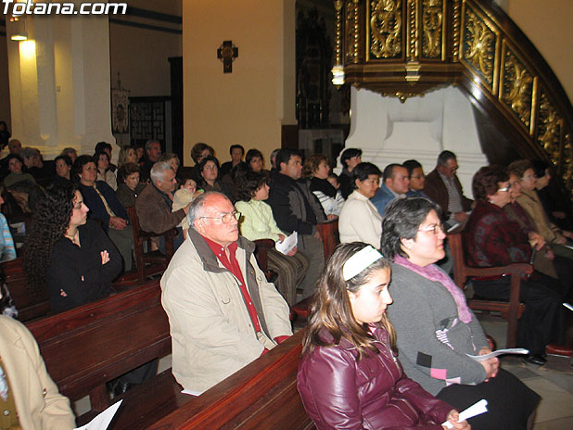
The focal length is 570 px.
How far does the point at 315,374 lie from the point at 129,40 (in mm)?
14604

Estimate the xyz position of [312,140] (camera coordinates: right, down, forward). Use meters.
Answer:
(0.49, -1.39, 10.55)

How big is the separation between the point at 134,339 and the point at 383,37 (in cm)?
426

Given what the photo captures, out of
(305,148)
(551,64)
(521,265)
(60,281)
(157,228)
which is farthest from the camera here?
(305,148)

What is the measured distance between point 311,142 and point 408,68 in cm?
488

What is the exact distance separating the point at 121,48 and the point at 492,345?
13884mm

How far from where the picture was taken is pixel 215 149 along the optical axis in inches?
400

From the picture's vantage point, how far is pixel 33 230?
9.98ft

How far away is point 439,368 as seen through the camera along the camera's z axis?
2361 millimetres

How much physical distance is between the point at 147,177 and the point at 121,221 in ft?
8.76

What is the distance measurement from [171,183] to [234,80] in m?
4.78

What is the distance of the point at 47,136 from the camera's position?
33.5 feet

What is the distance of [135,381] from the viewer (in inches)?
126

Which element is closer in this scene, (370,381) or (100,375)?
(370,381)

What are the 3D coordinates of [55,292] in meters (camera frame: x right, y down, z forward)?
(-1.21, 0.41, 2.96)

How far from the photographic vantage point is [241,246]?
2759 mm

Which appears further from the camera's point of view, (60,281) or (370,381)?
(60,281)

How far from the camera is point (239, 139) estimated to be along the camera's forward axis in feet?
32.6

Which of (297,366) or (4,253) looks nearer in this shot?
(297,366)

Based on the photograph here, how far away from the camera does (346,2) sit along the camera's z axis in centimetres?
594

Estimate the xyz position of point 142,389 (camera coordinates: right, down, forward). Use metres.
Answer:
(-0.66, 0.81, 2.61)

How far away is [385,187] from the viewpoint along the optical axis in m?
4.77

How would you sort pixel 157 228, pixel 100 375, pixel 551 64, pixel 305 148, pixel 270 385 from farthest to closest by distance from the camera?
pixel 305 148, pixel 551 64, pixel 157 228, pixel 100 375, pixel 270 385
